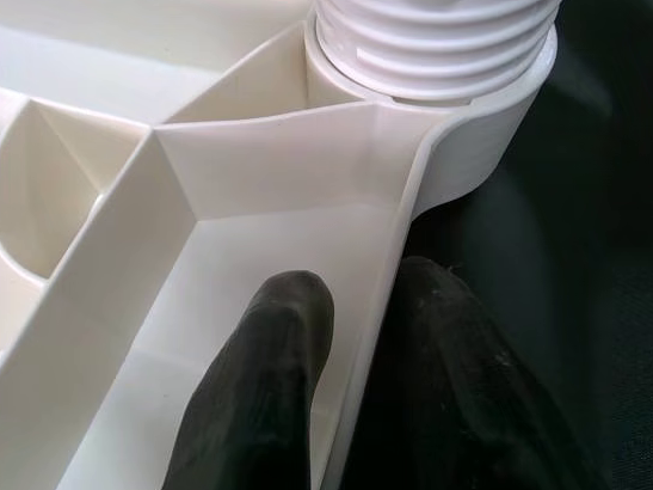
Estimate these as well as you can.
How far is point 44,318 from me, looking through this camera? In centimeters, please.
The camera is 9.6 centimeters from point 44,318.
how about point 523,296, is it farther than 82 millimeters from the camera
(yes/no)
yes
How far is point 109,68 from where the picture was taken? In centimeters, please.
Estimated at 17.0 centimeters.
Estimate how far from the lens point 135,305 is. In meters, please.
Its depth is about 0.123 meters.
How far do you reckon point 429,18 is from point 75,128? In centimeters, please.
roughly 9.0 centimeters
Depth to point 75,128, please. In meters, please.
Its depth is about 0.121 meters.
